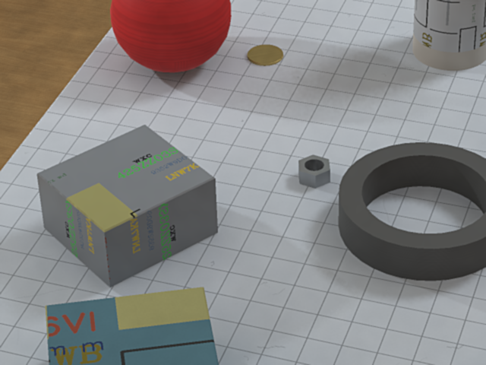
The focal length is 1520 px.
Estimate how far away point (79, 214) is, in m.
0.870
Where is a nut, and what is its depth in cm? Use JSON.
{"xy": [314, 171], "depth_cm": 94.5}
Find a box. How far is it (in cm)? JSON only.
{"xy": [127, 204], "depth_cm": 87.1}
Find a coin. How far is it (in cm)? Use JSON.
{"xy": [265, 55], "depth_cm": 106.8}
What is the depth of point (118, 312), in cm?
80.3
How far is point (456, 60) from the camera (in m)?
1.044
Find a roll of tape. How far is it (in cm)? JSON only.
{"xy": [405, 245], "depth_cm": 86.4}
